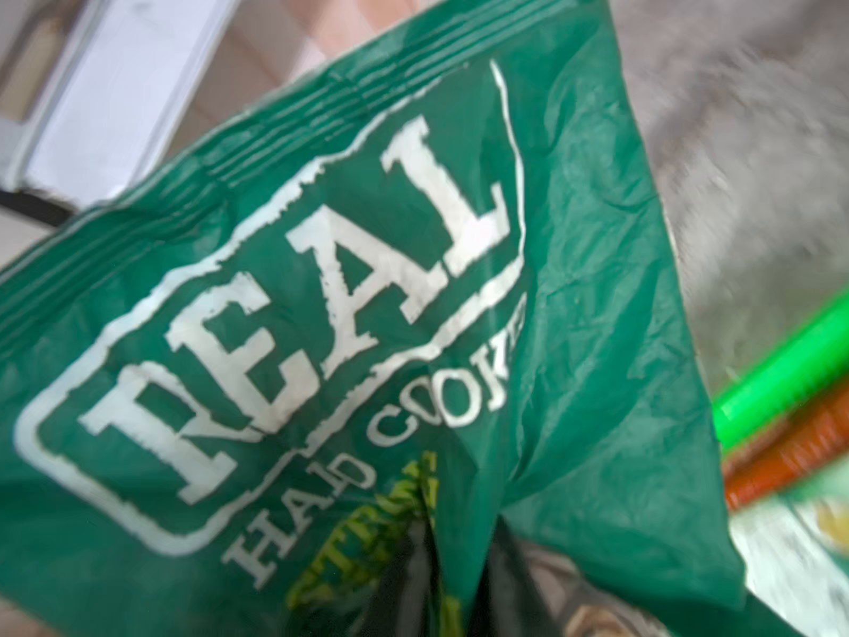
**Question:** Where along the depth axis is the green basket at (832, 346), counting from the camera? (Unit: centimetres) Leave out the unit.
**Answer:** 17.0

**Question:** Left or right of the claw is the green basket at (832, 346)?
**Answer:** right

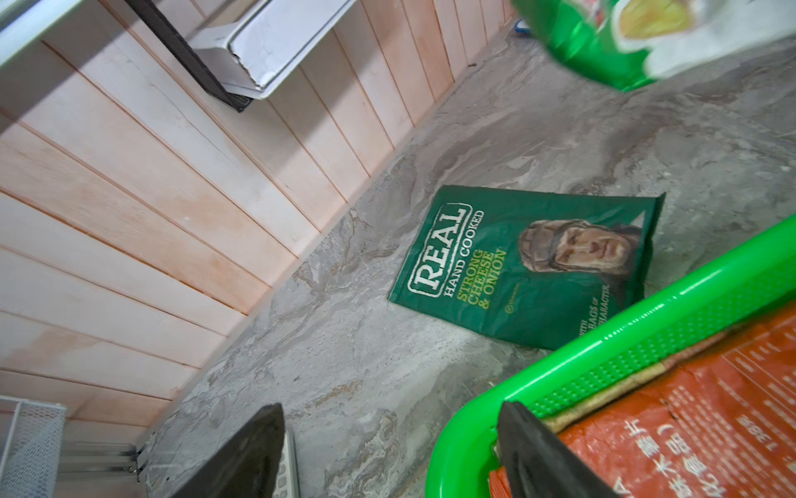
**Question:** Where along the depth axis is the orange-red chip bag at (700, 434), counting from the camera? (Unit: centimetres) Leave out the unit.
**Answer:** 18.5

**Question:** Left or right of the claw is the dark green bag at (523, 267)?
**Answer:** right

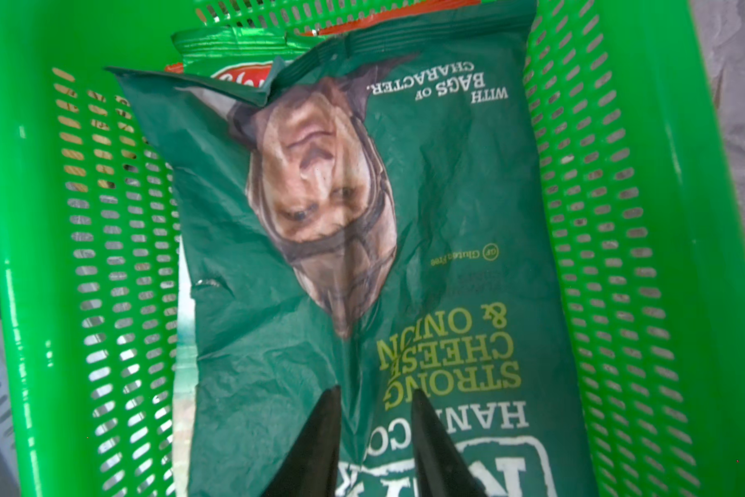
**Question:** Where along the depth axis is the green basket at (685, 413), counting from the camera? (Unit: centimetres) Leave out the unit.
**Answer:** 9.9

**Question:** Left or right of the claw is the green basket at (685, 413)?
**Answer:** right

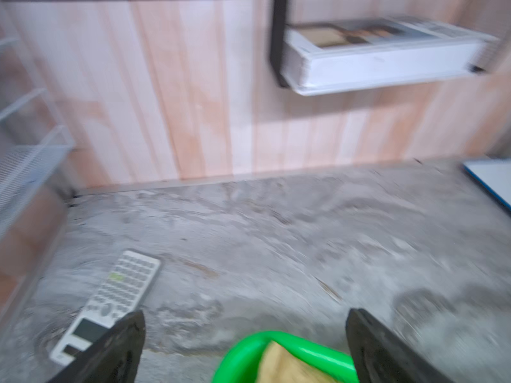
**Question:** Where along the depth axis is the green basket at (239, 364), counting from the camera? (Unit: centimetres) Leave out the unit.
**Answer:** 21.7

